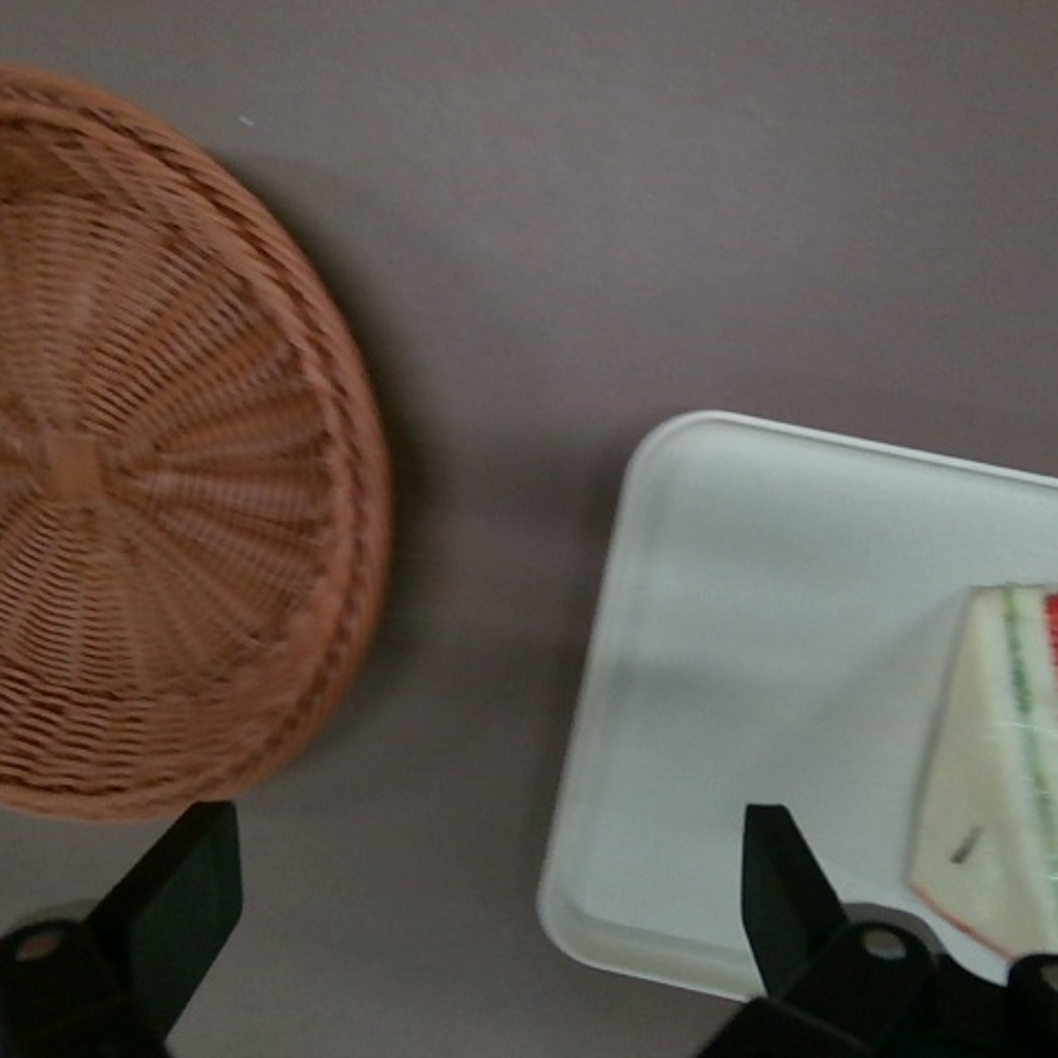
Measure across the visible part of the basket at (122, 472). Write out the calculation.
Actual size: about 28.2 cm
Edges: (120, 100), (120, 818)
Size in the image = 818 - 100 = 718 px
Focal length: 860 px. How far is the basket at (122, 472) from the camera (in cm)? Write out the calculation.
Distance = focal length * actual size / size in the image = 860 * 28.2 / 718 = 33.8 cm
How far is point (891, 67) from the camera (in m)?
0.31
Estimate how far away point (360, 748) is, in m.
0.40
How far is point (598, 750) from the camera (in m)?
0.39
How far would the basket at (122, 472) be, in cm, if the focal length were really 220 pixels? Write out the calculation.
Distance = focal length * actual size / size in the image = 220 * 28.2 / 718 = 8.6 cm
